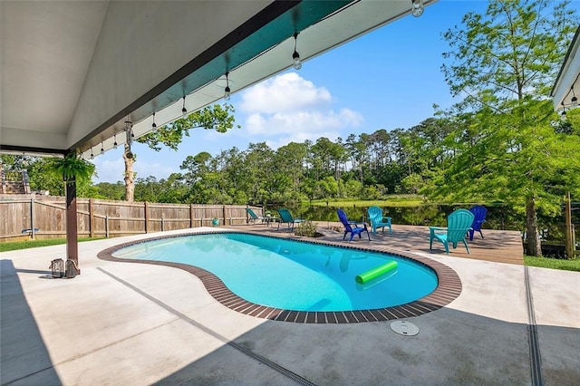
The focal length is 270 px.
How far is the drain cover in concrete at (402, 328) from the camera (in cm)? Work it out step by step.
Edges: (389, 326), (419, 330)
Real span ~ 29.3 cm
Span in pixels = sqrt((419 - 389)**2 + (330 - 326)**2) = 30 px
Depth = focal length * real span / span in pixels = 270 * 29.3 / 30 = 263.7 cm
